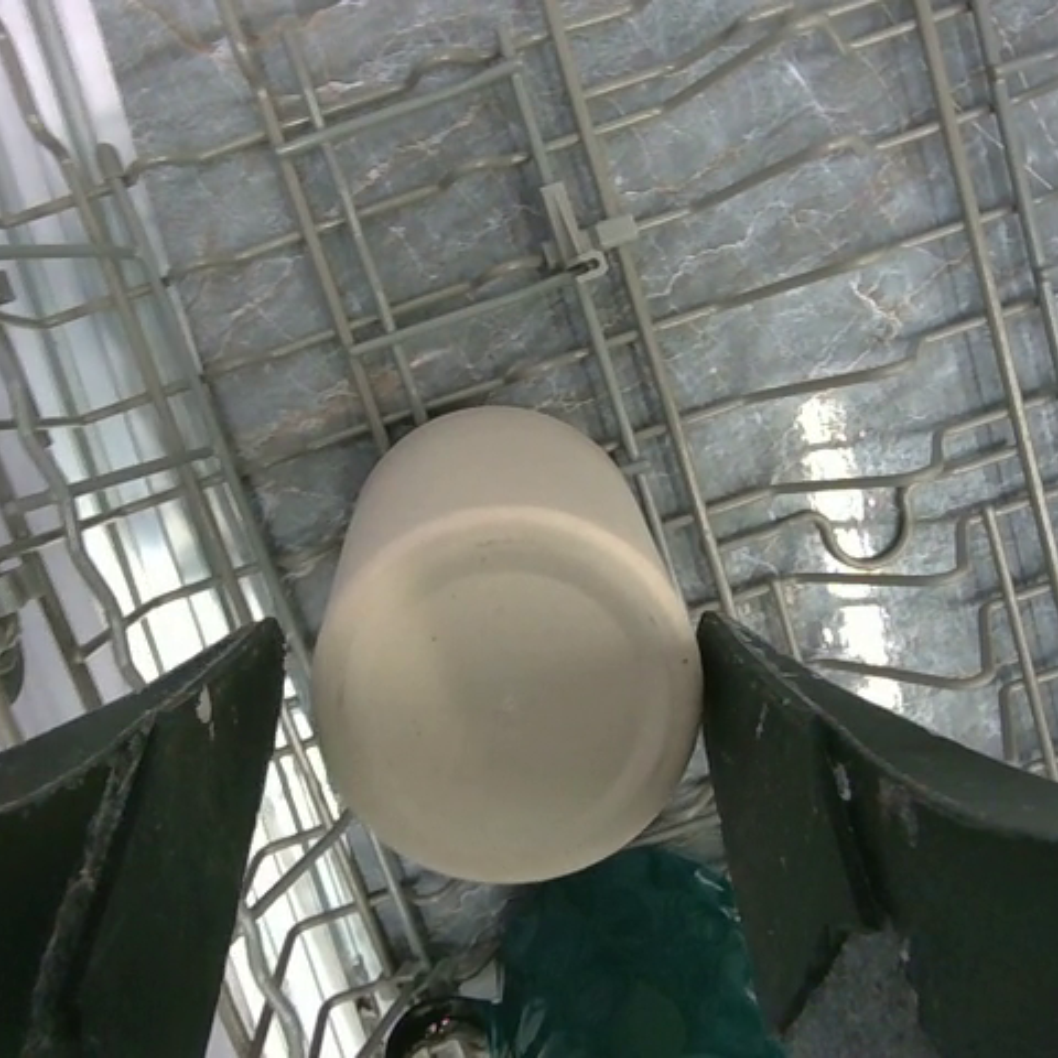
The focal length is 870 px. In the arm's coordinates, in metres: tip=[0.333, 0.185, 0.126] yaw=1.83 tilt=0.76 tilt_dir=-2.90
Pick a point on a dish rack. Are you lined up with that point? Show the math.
Dish rack: pixel (838, 331)
Going straight down, the gripper lands at: (487, 640)
Offset right in the picture: about 0.107 m
Offset up in the picture: about 0.065 m
Picture right, in the arm's axes = (cos(yaw), sin(yaw)) = (cos(1.83), sin(1.83)) = (-0.256, 0.967)
Picture up, in the arm's axes = (-sin(yaw), cos(yaw)) = (-0.967, -0.256)
Move = offset right * picture right + offset up * picture up = 0.107 * (-0.256, 0.967) + 0.065 * (-0.967, -0.256) = (-0.090, 0.087) m
Goal = tip + move = (0.333, 0.185) + (-0.090, 0.087) = (0.243, 0.272) m
Length of the move = sqrt((-0.090)^2 + 0.087^2) = 0.125 m
Lined up (within 0.02 m)? 0.125 >= 0.02, so no
